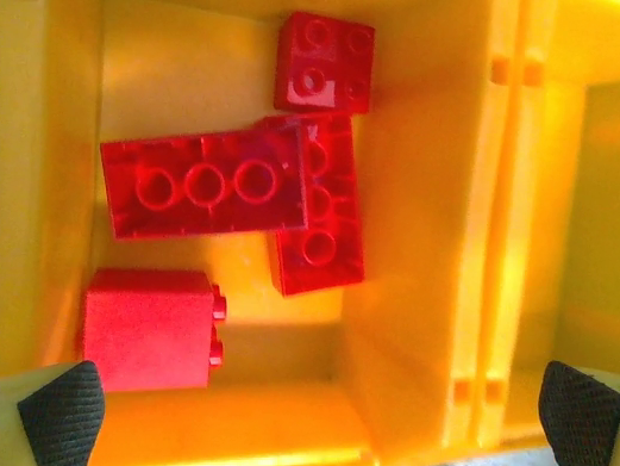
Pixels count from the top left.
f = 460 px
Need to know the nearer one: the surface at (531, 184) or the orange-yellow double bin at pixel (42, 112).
That's the orange-yellow double bin at pixel (42, 112).
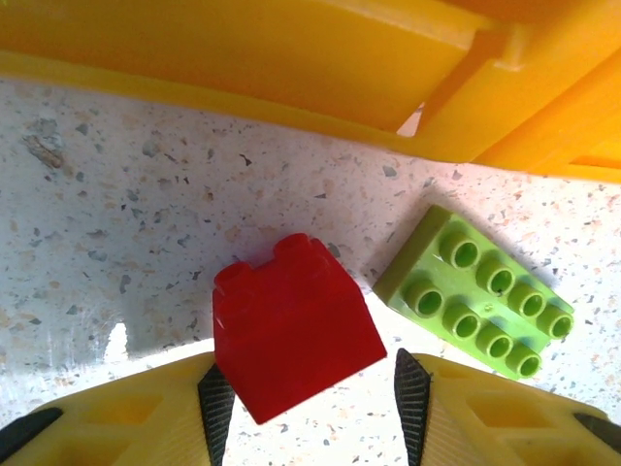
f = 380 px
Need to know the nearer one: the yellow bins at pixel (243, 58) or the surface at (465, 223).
That's the yellow bins at pixel (243, 58).
